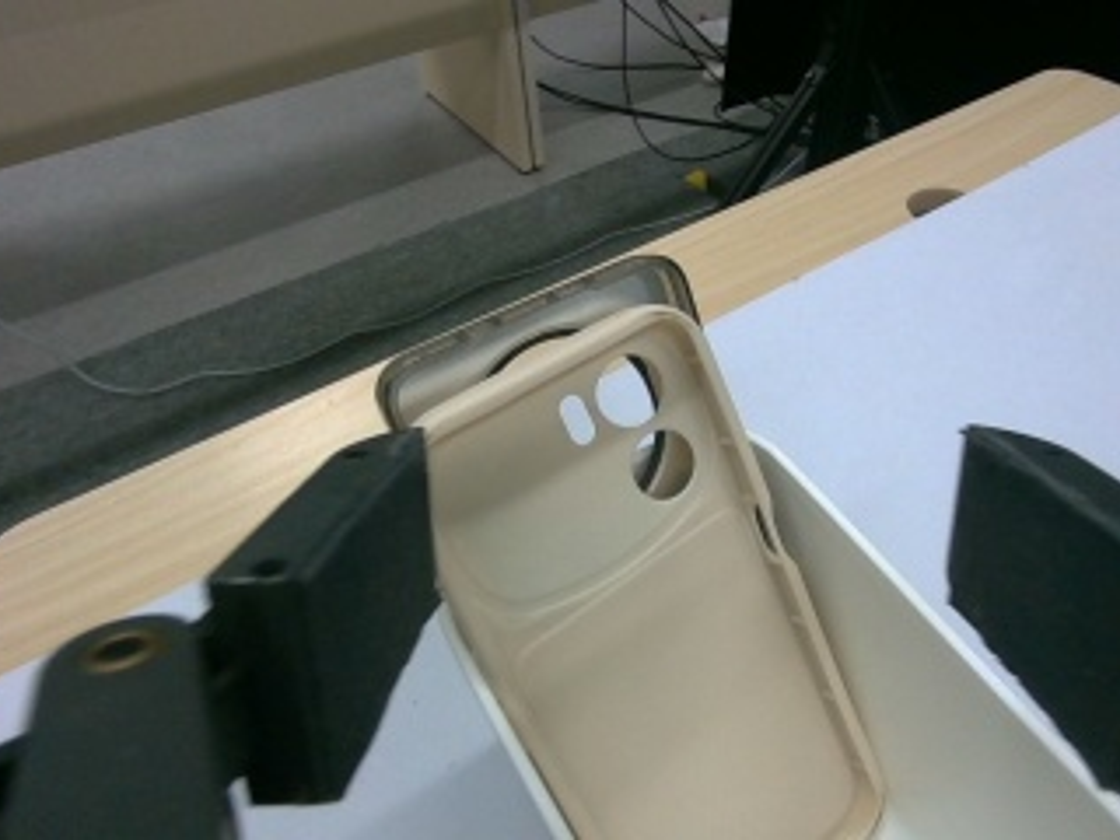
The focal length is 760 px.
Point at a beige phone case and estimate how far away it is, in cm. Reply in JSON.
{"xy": [621, 582], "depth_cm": 18.8}
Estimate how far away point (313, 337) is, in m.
1.426
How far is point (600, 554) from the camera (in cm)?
18.6
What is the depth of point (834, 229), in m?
0.479
